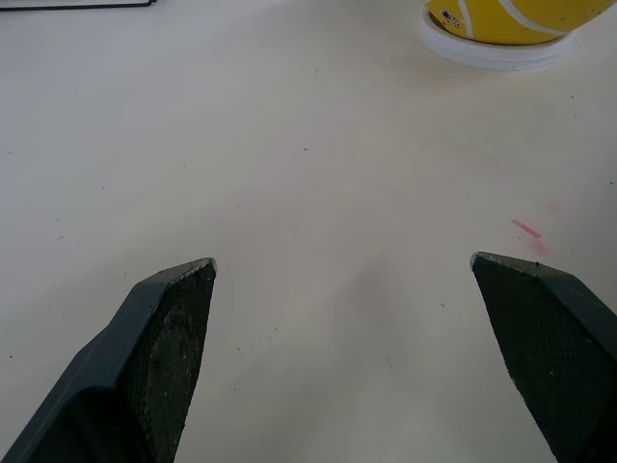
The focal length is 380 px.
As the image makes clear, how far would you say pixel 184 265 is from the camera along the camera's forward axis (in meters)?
0.091

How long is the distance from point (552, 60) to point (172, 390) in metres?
0.309

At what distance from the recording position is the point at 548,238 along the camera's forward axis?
16.0 centimetres

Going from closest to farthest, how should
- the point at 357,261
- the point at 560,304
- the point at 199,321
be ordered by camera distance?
the point at 560,304, the point at 199,321, the point at 357,261

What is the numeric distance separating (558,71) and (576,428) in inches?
10.34

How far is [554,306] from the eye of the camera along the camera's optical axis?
6.9 centimetres

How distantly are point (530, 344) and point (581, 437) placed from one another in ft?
0.059

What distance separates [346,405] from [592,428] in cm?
7.0

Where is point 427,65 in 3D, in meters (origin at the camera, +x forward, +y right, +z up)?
(0.258, 0.081, 0.113)

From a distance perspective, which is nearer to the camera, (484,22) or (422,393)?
(422,393)

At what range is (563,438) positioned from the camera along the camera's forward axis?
0.067m

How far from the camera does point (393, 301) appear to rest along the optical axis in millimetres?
141

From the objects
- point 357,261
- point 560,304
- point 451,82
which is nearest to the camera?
point 560,304

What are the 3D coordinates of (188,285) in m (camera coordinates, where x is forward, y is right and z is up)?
(0.082, -0.026, -0.012)

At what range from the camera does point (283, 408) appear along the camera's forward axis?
0.114m

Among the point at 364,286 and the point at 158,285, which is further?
the point at 364,286

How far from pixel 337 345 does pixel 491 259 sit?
0.200 ft

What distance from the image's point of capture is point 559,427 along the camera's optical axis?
6.9 cm

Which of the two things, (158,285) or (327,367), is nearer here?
(158,285)

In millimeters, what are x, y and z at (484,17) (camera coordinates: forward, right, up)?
(251, 118, 143)

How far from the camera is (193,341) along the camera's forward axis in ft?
0.272

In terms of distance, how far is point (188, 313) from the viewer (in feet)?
0.266

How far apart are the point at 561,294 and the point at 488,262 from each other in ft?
0.083
